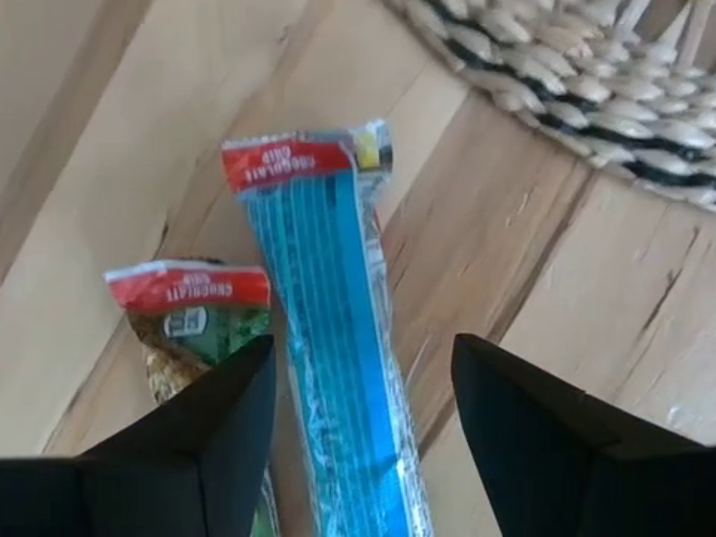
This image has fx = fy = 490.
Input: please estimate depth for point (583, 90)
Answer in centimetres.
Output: 12.3
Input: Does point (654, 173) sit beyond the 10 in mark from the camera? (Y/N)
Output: N.
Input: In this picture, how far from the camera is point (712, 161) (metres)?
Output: 0.126
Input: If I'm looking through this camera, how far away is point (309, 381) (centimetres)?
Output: 11.3
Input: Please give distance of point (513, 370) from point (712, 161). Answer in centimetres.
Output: 8.6
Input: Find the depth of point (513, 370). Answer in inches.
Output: 3.3
